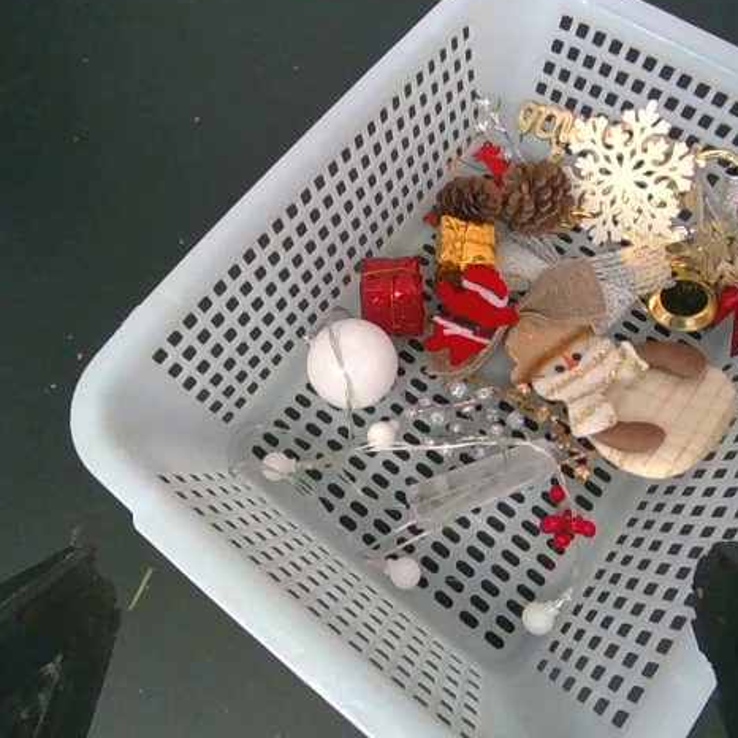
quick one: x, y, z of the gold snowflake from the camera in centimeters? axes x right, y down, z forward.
[14.2, -11.0, 36.1]

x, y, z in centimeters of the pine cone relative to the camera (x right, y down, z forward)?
[8.6, -9.5, 35.8]

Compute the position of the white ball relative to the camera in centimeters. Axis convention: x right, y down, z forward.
[-1.8, 0.2, 31.5]

